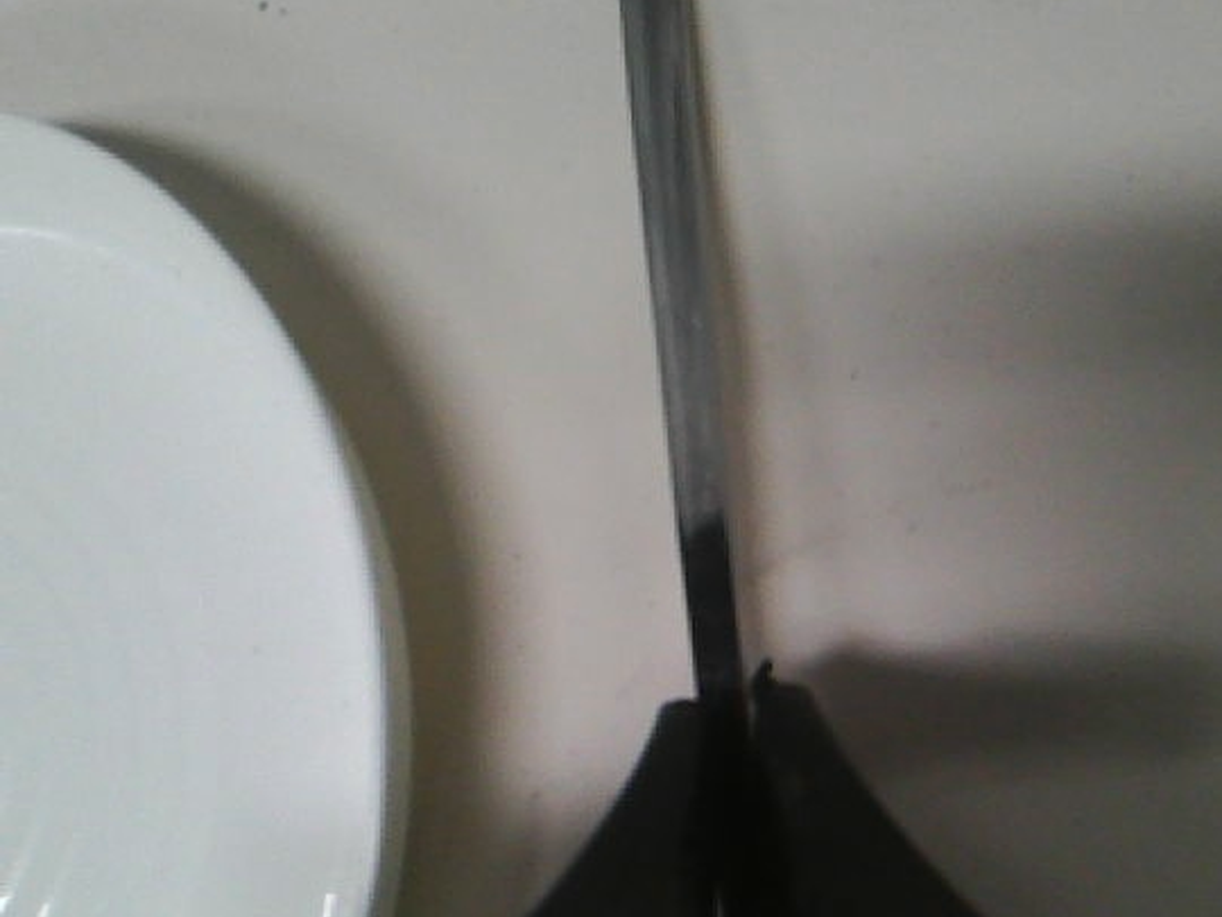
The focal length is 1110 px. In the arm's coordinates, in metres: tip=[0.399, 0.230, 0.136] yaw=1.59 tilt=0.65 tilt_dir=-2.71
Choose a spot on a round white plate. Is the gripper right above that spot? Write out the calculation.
Round white plate: pixel (198, 755)
Where the gripper would land: (776, 775)
Gap right in the picture ≈ -0.077 m
Gap up in the picture ≈ 0.003 m
Picture right, in the arm's axes = (cos(yaw), sin(yaw)) = (cos(1.59), sin(1.59)) = (-0.019, 1.000)
Picture up, in the arm's axes = (-sin(yaw), cos(yaw)) = (-1.000, -0.019)
Move = gap right · picture right + gap up · picture up = -0.077 · (-0.019, 1.000) + 0.003 · (-1.000, -0.019) = (-0.002, -0.077) m
Goal = tip + move = (0.399, 0.230) + (-0.002, -0.077) = (0.397, 0.153) m
Distance to move = √((-0.002)² + (-0.077)²) = 0.077 m
Lined up (within 0.02 m)? 0.077 ≥ 0.02, so no
